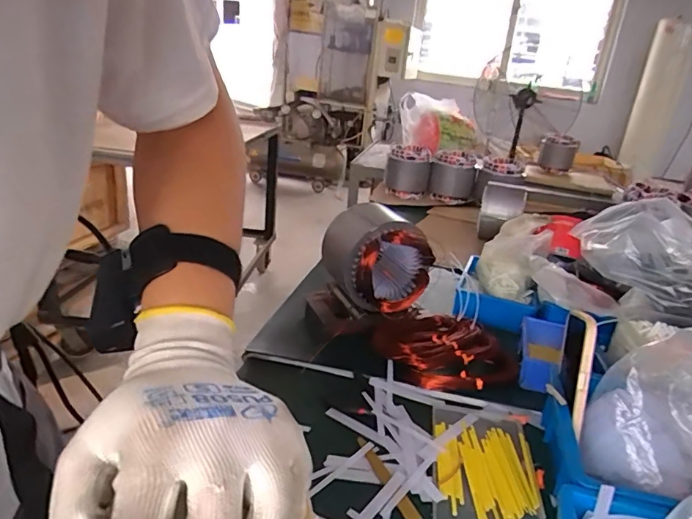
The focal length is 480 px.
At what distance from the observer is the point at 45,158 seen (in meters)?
0.234

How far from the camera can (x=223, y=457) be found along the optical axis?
0.215 m

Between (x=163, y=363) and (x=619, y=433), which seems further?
(x=619, y=433)

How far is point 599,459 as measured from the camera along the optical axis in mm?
537

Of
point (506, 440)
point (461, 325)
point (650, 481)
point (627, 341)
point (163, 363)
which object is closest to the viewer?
point (163, 363)

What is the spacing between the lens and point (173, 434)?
21.1cm

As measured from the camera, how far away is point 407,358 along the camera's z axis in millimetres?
702

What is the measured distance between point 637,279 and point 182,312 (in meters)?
0.738

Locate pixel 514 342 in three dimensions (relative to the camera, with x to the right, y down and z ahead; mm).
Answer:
(303, 149, 838)

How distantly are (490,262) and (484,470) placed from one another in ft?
1.482

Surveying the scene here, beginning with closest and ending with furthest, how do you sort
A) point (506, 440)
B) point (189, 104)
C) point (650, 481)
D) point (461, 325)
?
1. point (189, 104)
2. point (650, 481)
3. point (506, 440)
4. point (461, 325)

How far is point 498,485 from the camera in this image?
0.538 m

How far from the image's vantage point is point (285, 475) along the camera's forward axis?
0.227 metres

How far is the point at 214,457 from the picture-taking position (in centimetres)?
21.3

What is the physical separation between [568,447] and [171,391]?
43.7cm

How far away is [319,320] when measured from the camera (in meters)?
0.818

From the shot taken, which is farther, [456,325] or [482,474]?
[456,325]

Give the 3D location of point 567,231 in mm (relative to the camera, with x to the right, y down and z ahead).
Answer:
(442, -56, 929)

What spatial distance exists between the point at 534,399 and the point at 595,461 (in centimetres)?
16.1

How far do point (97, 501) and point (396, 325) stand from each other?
1.927 ft

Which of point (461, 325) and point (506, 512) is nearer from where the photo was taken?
point (506, 512)

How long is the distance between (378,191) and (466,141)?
1.564 ft

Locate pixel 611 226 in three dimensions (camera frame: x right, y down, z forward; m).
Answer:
(0.445, -0.054, 0.771)
